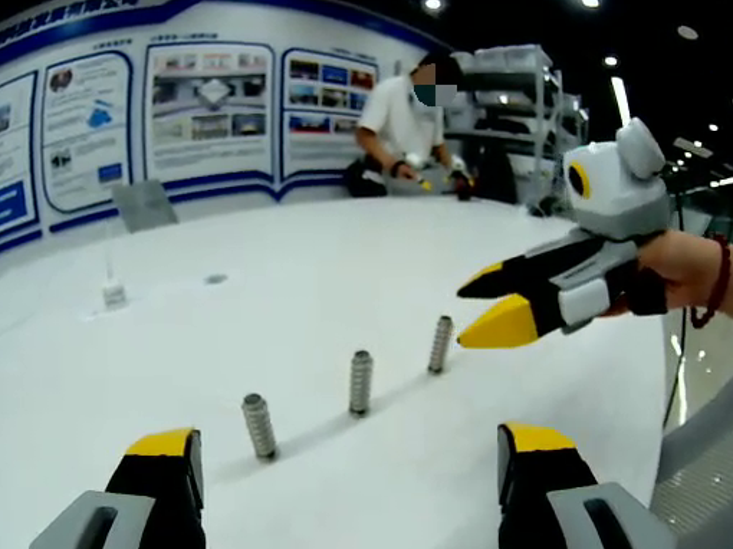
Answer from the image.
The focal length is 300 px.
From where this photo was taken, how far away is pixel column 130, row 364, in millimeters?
240 millimeters
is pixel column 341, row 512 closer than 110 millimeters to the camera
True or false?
false
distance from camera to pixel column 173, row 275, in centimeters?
46.3 centimeters
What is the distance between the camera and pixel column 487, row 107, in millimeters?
3153 millimeters
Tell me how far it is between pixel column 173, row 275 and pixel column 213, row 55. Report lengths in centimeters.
198.7 centimeters
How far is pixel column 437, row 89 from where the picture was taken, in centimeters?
131.3 centimeters
